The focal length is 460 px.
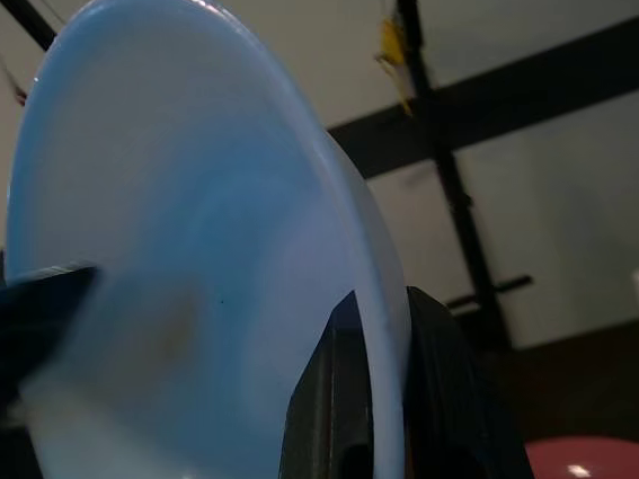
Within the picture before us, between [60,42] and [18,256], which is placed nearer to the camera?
[60,42]

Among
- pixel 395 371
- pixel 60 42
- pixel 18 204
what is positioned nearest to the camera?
pixel 395 371

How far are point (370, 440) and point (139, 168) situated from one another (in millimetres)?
115

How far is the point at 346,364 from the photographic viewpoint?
73 mm

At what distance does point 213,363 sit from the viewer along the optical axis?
15.8 cm

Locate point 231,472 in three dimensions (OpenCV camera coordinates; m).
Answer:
(-0.027, 0.073, 0.144)

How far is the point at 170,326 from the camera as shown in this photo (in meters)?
0.163

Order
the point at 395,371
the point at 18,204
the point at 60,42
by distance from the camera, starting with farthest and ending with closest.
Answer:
the point at 18,204
the point at 60,42
the point at 395,371

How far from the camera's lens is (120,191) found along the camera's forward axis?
14.9 cm

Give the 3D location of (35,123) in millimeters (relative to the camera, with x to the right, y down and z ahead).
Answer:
(-81, -33, 133)

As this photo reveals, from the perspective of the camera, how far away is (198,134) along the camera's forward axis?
133mm

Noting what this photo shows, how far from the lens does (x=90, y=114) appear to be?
129 millimetres

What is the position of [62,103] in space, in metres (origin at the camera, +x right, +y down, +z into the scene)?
(-0.070, -0.037, 0.127)

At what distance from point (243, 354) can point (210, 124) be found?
7.3 cm

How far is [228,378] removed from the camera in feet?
0.505

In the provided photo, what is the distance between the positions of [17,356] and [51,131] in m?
0.077

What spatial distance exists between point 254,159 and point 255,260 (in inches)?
1.27

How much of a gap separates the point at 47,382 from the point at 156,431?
0.041 meters

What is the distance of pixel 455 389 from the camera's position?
0.067 metres

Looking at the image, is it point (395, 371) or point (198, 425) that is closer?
point (395, 371)

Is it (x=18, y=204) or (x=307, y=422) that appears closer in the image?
(x=307, y=422)

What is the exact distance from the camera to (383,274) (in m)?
0.068
